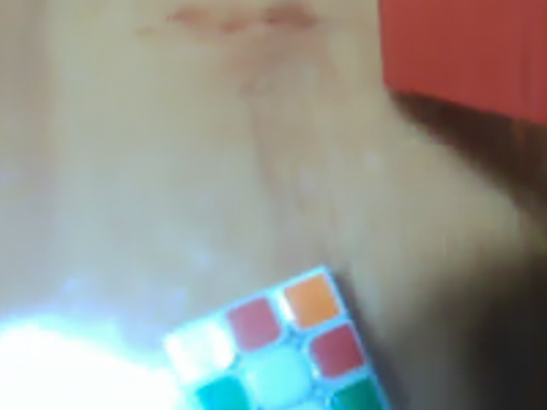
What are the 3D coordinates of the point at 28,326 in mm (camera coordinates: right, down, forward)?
(-82, 42, 447)

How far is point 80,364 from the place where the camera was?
1.461ft

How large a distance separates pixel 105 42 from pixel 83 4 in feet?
0.051

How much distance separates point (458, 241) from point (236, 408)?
114mm

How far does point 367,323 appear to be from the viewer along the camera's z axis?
449mm

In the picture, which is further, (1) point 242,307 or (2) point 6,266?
(2) point 6,266

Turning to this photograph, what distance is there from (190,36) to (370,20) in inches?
2.58

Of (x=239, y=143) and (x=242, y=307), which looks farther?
(x=239, y=143)

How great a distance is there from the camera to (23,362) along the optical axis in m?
0.445

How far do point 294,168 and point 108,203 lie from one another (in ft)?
0.215

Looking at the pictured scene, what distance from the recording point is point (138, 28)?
463 mm

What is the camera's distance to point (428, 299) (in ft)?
1.479

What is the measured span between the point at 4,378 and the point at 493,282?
172 mm

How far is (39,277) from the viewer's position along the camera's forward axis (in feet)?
1.475

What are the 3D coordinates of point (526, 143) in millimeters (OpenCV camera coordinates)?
(94, -24, 461)

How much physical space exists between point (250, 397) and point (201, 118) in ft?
0.380

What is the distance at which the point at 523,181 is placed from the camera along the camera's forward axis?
45.8cm

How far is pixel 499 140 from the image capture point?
460 mm

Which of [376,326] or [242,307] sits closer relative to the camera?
[242,307]

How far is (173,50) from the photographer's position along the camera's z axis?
1.517ft

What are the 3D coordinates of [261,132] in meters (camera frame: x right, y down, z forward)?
(-0.004, -0.026, 0.459)
